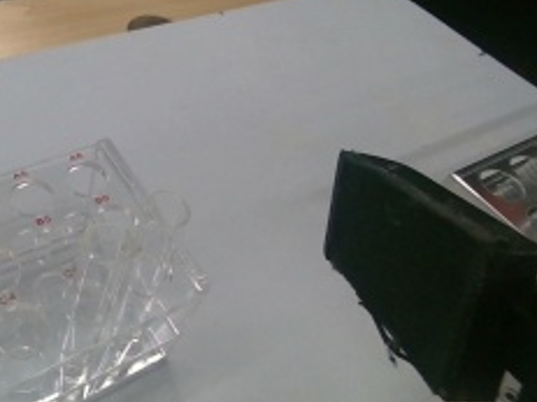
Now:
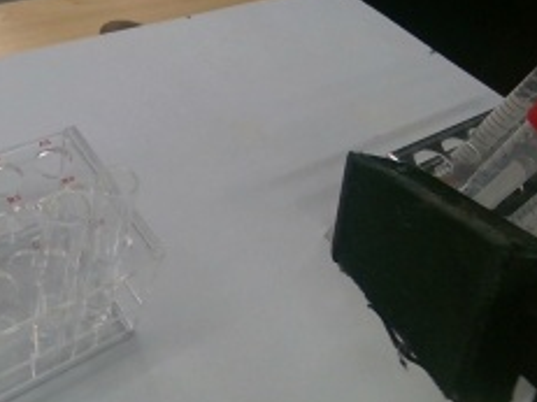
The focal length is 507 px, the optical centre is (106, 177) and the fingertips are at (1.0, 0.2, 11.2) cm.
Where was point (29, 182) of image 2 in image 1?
[59, 201]
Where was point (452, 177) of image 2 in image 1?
[522, 201]
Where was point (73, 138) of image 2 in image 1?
[106, 151]
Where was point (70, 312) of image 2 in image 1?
[104, 346]
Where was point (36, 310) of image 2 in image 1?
[66, 343]
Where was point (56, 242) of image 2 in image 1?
[90, 271]
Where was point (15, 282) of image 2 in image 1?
[44, 316]
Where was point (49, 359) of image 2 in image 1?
[78, 391]
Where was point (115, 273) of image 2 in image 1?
[153, 306]
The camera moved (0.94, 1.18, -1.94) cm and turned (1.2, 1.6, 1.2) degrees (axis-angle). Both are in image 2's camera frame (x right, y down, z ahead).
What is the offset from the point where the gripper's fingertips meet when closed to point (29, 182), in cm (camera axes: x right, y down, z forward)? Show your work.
Match in image 1: (59, 201)
Lens distortion: small
Without the rotation = (59, 201) rotated by (-1.2, -1.6, -1.2) degrees = (45, 213)
Parallax in y = 213 - 182 = 31 px
Pixels from centre = 213 - 177 = 36 px
Depth = (focal length * move down - pixels from centre * move ahead) / parallax = (507 * 1.18 - 36 * (-1.94)) / 31 = (598.26 - (-69.84)) / 31 = 668.1 / 31 = 21.6 cm
Right of the camera = (x - centre x) * depth / focal length = (29 - 106) * 21.6 / 507 = -3.3 cm
Down from the camera = (y - centre y) * depth / focal length = (182 - 177) * 21.6 / 507 = 0.2 cm
Offset = (right, down, depth) - fingertips = (-3.3, 0.2, 21.6) - (1.0, 0.2, 11.2) = (-4.3, 0.0, 10.4) cm
Would closing now pinch that exact spot? no
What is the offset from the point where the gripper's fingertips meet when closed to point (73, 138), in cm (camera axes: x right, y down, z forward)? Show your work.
Match in image 1: (106, 151)
Lens distortion: small
Without the rotation = (106, 151) rotated by (-1.2, -1.6, -1.2) degrees = (91, 162)
Parallax in y = 162 - 138 = 24 px
Pixels from centre = 162 - 177 = -15 px
Depth = (focal length * move down - pixels from centre * move ahead) / parallax = (507 * 1.18 - (-15) * (-1.94)) / 24 = (598.26 - 29.1) / 24 = 569.16 / 24 = 23.7 cm
Right of the camera = (x - centre x) * depth / focal length = (73 - 106) * 23.7 / 507 = -1.5 cm
Down from the camera = (y - centre y) * depth / focal length = (138 - 177) * 23.7 / 507 = -1.8 cm
Offset = (right, down, depth) - fingertips = (-1.5, -1.8, 23.7) - (1.0, 0.2, 11.2) = (-2.5, -2.0, 12.5) cm
Would closing now pinch that exact spot? no
